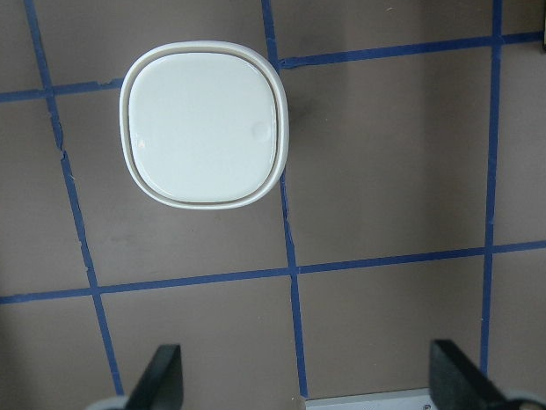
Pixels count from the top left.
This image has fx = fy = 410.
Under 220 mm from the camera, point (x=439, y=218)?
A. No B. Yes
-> A
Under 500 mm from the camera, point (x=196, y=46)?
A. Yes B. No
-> A
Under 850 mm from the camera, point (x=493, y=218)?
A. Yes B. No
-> A
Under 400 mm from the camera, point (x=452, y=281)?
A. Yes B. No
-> B
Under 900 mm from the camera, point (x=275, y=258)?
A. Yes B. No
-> A
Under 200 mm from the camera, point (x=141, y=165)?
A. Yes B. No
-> B
